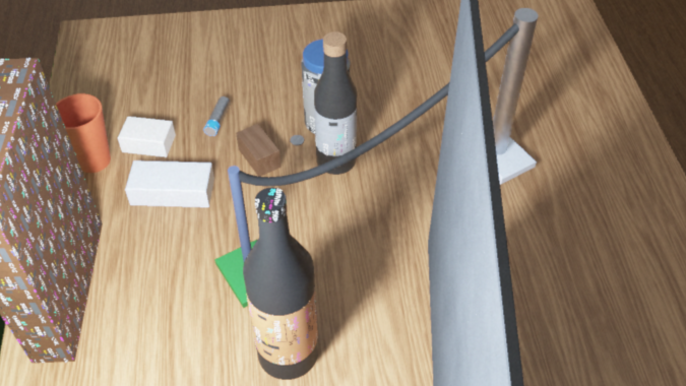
Operator: depth from camera for the battery at 217,116
Robot: Around 122.1 centimeters
Operator: Depth reading at the cup at 86,135?
Robot: Around 110.4 centimeters
Operator: Hey, which is nearer the camera, the spot at 48,10 or the block at 170,184?
Robot: The block at 170,184
Operator: Which sits in front relative to the camera, the spot at 276,329 or the spot at 450,58?
Robot: The spot at 276,329
Operator: Does the spot at 102,159 fall at a range of less than 200 centimeters from the camera? Return a boolean.
Robot: True
